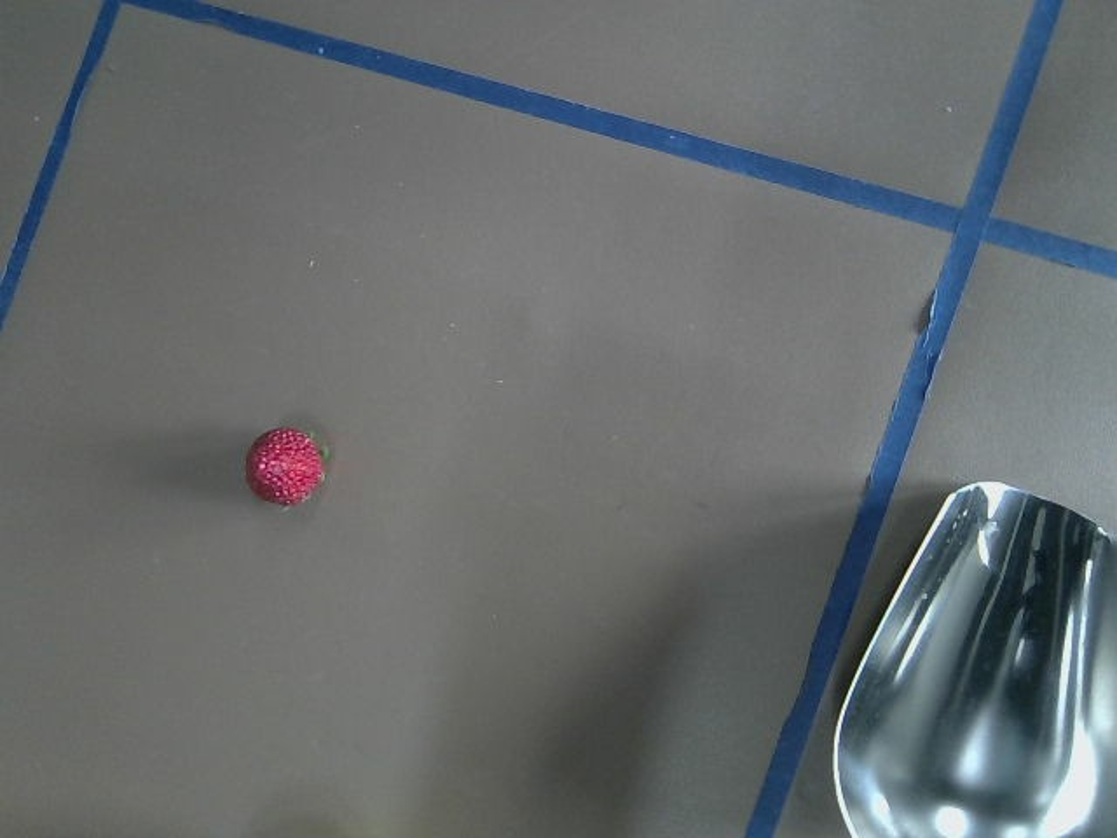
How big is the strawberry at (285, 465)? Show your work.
Actual size ~ 3.2 cm
Edges: (285, 428), (285, 505)
Apparent size = 505 - 428 = 77 px
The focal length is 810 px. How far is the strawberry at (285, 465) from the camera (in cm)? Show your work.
Distance = focal length * actual size / apparent size = 810 * 3.2 / 77 = 33.7 cm
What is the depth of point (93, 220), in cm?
37.5
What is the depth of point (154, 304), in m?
0.367
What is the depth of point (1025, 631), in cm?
28.5
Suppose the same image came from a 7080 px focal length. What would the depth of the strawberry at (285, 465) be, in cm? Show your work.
Distance = focal length * actual size / apparent size = 7080 * 3.2 / 77 = 294.2 cm
